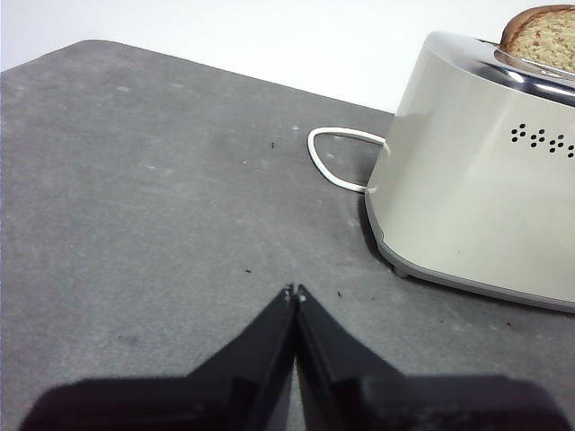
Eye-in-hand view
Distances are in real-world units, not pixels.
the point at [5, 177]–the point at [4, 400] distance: 215 mm.
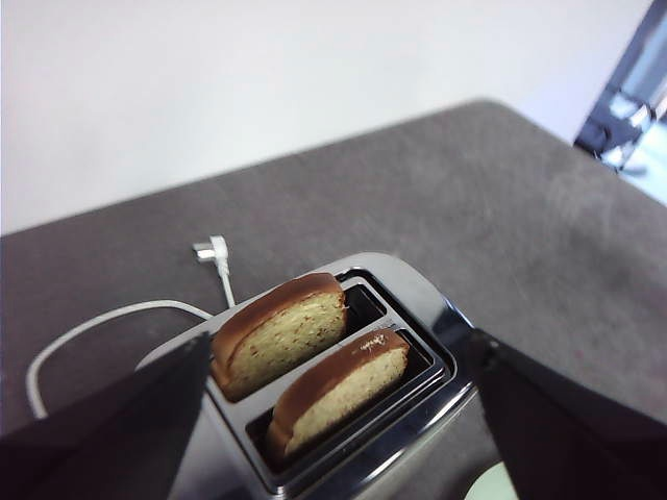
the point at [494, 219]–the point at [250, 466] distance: 597 mm.
